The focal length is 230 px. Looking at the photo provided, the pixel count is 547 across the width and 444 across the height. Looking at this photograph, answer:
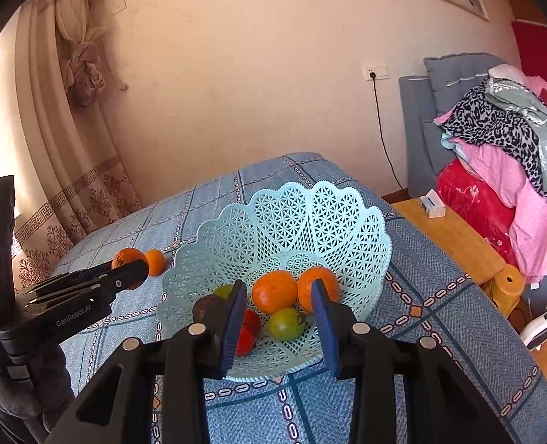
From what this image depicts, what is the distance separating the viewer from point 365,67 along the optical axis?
1019 millimetres

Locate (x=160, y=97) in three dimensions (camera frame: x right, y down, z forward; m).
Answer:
(-0.591, -0.651, 0.946)

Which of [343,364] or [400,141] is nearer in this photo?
[343,364]

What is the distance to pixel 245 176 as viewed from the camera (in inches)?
20.28

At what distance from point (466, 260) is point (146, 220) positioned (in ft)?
3.460

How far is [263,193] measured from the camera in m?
0.278

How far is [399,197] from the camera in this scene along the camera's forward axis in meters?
1.470

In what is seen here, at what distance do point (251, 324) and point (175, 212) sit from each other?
38.4 centimetres

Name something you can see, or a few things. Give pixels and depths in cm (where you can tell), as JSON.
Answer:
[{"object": "red fruit", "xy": [246, 333]}, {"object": "green fruit", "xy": [285, 323], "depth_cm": 16.0}, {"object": "dark brown fruit", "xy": [206, 308]}]

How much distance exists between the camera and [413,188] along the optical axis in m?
1.378

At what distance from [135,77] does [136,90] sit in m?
0.075

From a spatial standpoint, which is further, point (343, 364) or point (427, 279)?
point (427, 279)

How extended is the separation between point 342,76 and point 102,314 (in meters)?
1.371

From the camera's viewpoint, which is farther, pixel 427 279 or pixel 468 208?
pixel 468 208

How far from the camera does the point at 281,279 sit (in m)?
0.187

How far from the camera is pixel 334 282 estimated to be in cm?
16.5

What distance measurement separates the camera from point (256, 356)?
0.155m

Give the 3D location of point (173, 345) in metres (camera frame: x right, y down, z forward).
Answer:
(-0.036, 0.044, 0.067)
